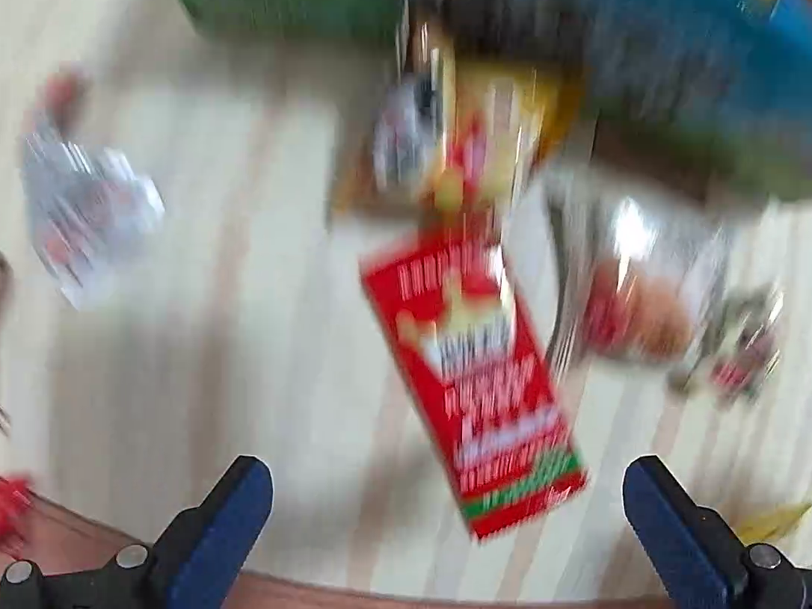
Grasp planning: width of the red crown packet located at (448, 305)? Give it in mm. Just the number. 53
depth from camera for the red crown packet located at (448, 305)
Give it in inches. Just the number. 6.9
